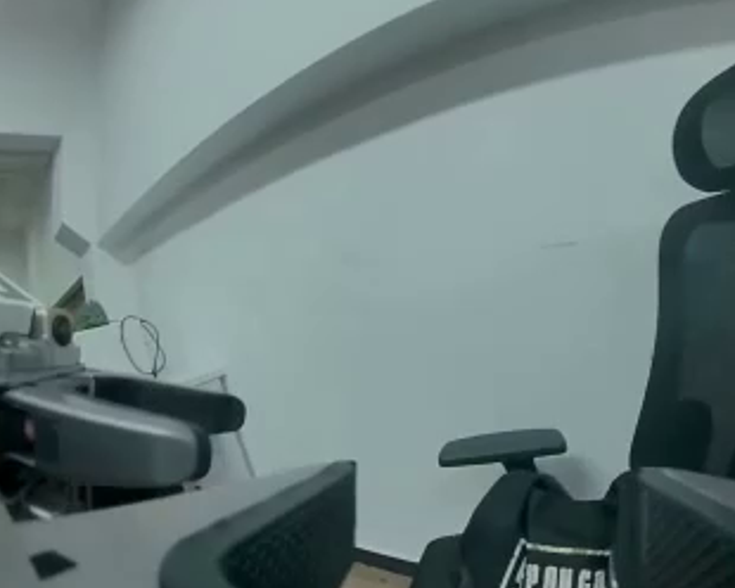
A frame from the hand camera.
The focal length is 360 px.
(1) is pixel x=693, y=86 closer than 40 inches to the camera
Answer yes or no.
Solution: Yes
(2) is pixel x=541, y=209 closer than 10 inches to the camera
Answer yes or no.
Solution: No
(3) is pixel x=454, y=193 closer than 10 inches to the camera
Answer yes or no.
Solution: No
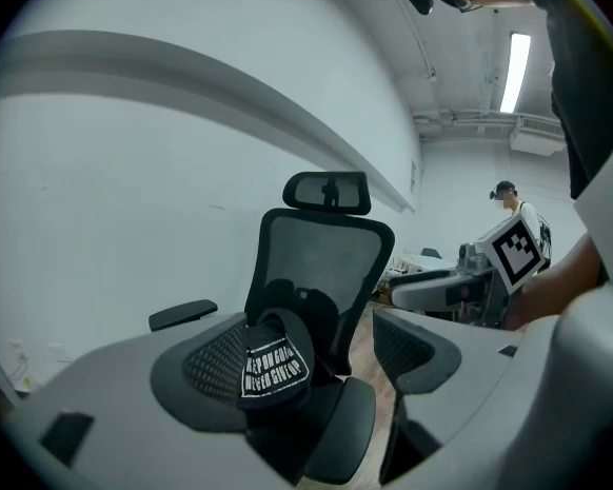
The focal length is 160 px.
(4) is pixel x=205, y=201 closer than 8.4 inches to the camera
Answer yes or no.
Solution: No
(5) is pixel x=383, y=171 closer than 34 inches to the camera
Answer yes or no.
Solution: No
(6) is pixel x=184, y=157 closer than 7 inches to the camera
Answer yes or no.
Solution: No
